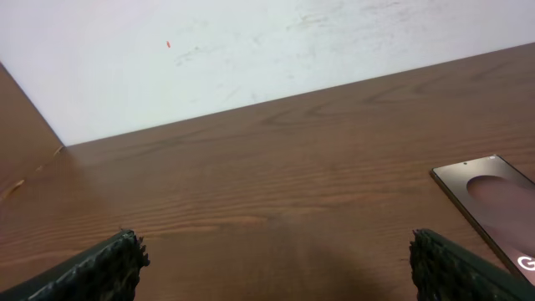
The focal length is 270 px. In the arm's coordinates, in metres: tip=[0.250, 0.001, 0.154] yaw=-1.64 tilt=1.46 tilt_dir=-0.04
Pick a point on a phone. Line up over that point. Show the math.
Phone: at (489, 189)
Spot straight below the gripper: below the picture
Offset right in the picture ≈ 0.200 m
Offset up in the picture ≈ 0.152 m
Picture right, in the arm's axes = (cos(yaw), sin(yaw)) = (cos(-1.64), sin(-1.64)) = (-0.069, -0.998)
Picture up, in the arm's axes = (-sin(yaw), cos(yaw)) = (0.998, -0.069)
Move = offset right * picture right + offset up * picture up = 0.200 * (-0.069, -0.998) + 0.152 * (0.998, -0.069) = (0.138, -0.210) m
Goal = tip + move = (0.250, 0.001) + (0.138, -0.210) = (0.388, -0.209) m
Length of the move = sqrt(0.138^2 + (-0.210)^2) = 0.251 m
Lined up before the move (within 0.02 m)? 0.251 >= 0.02, so no
